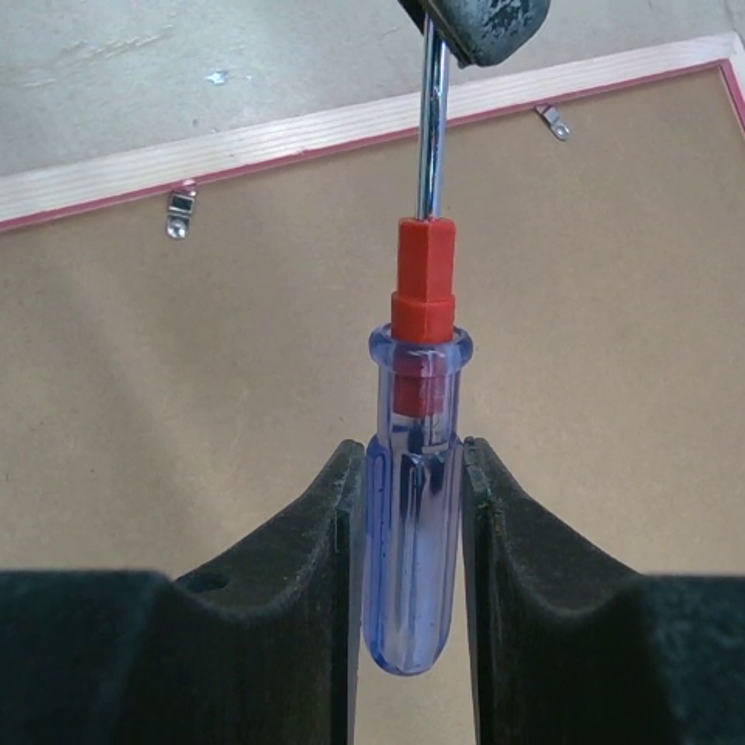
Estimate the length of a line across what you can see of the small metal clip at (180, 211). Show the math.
Physical size ≈ 2.0 cm
Edges: (177, 239), (183, 185)
Apparent size = √((183 − 177)² + (239 − 185)²) = 54 px
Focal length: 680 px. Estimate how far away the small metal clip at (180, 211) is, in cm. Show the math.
Distance = focal length × physical size / apparent size = 680 × 2.0 / 54 = 25.2 cm
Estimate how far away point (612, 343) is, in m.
0.306
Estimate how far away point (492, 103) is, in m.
0.290
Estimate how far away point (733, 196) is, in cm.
34.8
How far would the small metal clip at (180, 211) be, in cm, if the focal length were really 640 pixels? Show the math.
Distance = focal length × physical size / apparent size = 640 × 2.0 / 54 = 23.7 cm
